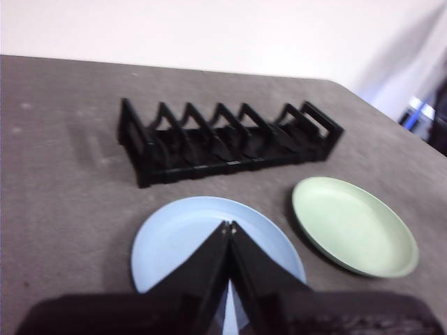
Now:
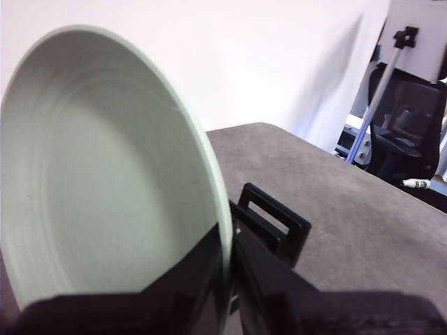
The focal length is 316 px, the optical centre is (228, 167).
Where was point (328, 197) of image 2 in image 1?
[368, 136]
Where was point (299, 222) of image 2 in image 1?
[337, 126]
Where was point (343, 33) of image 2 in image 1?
[425, 13]
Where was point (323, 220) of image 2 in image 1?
[358, 147]
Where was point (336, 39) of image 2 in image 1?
[417, 18]
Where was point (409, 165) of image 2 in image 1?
out of view
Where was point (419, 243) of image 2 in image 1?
[431, 180]
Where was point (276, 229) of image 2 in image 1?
[319, 133]
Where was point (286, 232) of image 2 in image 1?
[325, 137]
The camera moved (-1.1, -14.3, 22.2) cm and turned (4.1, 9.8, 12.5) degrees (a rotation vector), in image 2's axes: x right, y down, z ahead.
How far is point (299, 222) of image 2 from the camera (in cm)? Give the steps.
Match in image 1: (337, 126)
Lens distortion: small
Corrected for the turn = (337, 126) rotated by (-4.1, -9.8, -12.5) degrees = (271, 134)
Shift in y = 134 − 222 = -88 px
Pixels from centre = 134 − 167 = -33 px
Depth = (focal length × move down − pixels from centre × move ahead) / shift = (316 × (-14.3) − (-33) × 22.2) / (-88) = (-4518.8 − (-732.6)) / (-88) = -3786.2 / (-88) = 43.0 cm
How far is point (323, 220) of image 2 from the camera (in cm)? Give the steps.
Match in image 1: (358, 147)
Lens distortion: small
Corrected for the turn = (358, 147) rotated by (-4.1, -9.8, -12.5) degrees = (294, 150)
Shift in y = 150 − 220 = -70 px
Pixels from centre = 150 − 167 = -17 px
Depth = (focal length × move down − pixels from centre × move ahead) / shift = (316 × (-14.3) − (-17) × 22.2) / (-70) = (-4518.8 − (-377.4)) / (-70) = -4141.4 / (-70) = 59.2 cm
